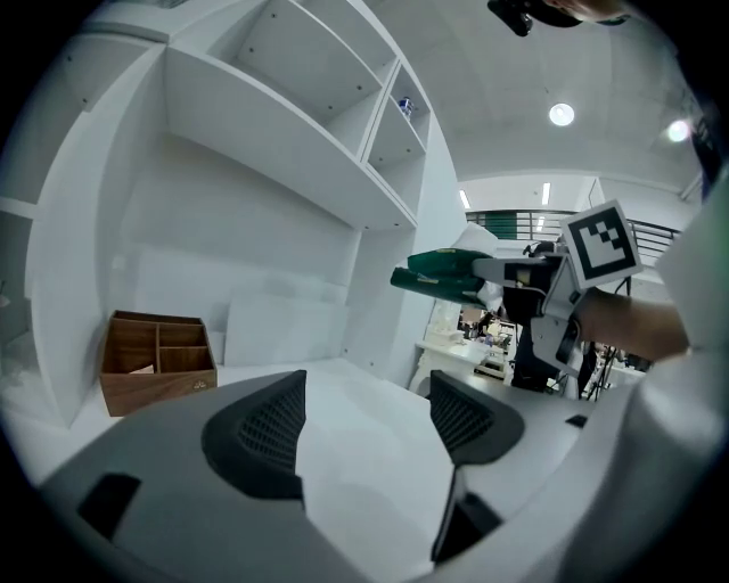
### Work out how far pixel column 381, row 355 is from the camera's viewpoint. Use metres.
approx. 0.533m

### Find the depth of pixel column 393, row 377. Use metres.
approx. 1.020m

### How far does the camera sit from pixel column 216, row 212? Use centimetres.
approx. 32.2cm

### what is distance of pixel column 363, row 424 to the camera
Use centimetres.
approx. 29.1cm

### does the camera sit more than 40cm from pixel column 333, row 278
yes

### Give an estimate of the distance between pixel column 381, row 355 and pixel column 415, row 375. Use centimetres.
approx. 82.9cm

